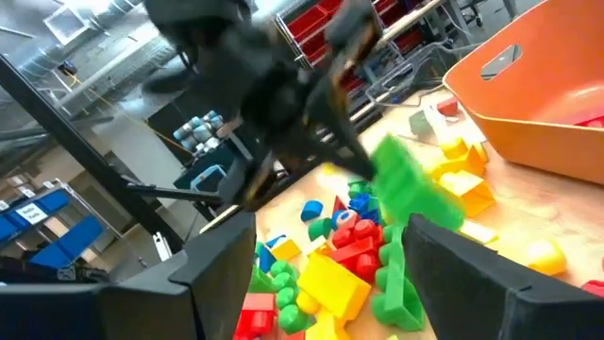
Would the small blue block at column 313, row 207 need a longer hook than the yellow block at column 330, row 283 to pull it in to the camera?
yes
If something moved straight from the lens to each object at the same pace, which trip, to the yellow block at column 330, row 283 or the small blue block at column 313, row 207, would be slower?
the small blue block
